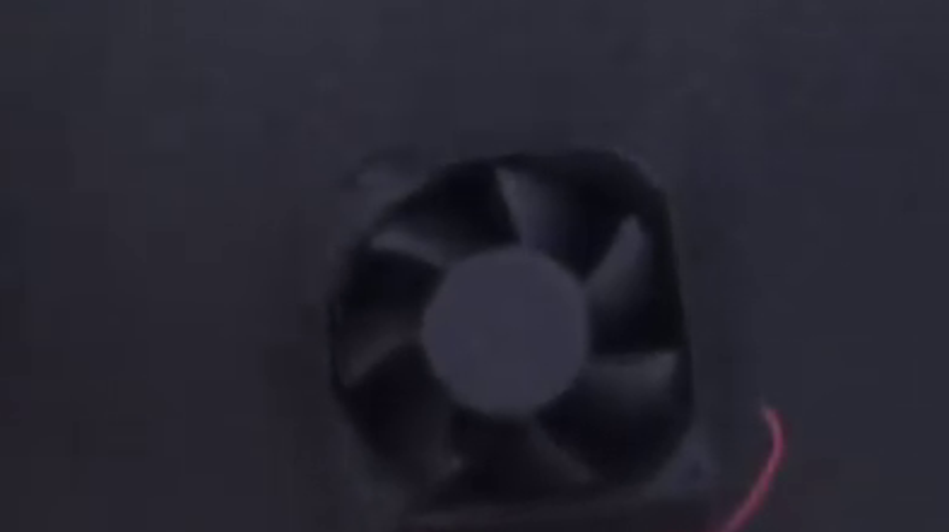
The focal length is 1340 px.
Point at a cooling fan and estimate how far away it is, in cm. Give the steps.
Location: (516, 345)
Edges: (503, 160), (529, 520)
Size in pixels = √((529 - 503)² + (520 - 160)²) = 361 px
Physical size ≈ 9.3 cm
Depth = focal length × physical size / size in pixels = 1340 × 9.3 / 361 = 34.5 cm
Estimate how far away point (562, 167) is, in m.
0.337
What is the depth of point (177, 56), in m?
0.374
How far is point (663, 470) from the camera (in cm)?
32.6
